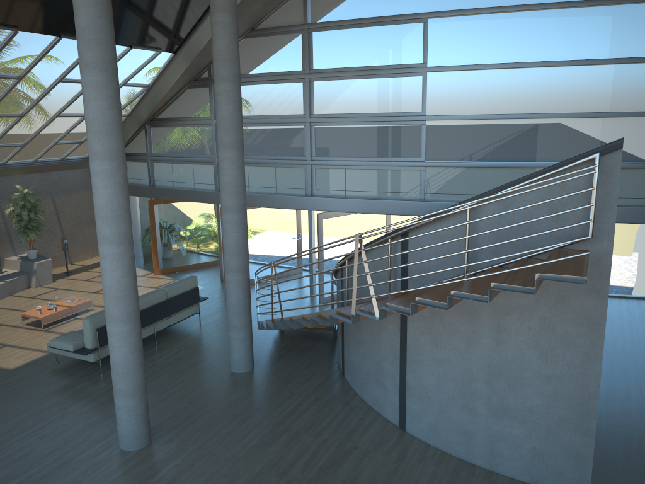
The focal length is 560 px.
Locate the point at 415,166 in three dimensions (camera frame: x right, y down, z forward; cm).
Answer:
(183, -148, 1099)

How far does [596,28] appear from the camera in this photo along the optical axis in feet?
31.4

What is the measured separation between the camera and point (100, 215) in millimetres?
6125

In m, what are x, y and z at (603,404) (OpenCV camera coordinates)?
(3.82, 2.21, 7.61)

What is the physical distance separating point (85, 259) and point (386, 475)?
42.0 feet

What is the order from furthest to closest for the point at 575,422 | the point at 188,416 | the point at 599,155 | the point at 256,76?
1. the point at 256,76
2. the point at 188,416
3. the point at 575,422
4. the point at 599,155

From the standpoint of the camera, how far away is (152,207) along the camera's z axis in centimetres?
1413

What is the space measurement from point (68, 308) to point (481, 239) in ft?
28.8

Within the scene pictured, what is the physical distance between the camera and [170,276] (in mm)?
14372

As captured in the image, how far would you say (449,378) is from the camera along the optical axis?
20.8 feet

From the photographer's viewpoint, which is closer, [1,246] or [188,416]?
[188,416]

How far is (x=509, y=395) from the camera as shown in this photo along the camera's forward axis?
19.4 ft

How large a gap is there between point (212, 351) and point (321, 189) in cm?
425

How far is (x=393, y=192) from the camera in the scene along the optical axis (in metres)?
11.3

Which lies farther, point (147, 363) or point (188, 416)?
point (147, 363)

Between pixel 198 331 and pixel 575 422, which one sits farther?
pixel 198 331

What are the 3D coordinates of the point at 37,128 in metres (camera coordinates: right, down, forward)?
(-5.94, -2.36, 11.65)

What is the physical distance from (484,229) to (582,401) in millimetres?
1949

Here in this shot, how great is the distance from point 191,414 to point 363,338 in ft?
8.32

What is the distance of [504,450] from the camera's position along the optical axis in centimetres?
606

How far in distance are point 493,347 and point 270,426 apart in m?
3.06

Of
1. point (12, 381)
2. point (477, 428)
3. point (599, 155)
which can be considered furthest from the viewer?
point (12, 381)

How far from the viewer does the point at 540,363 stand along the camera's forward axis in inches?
223
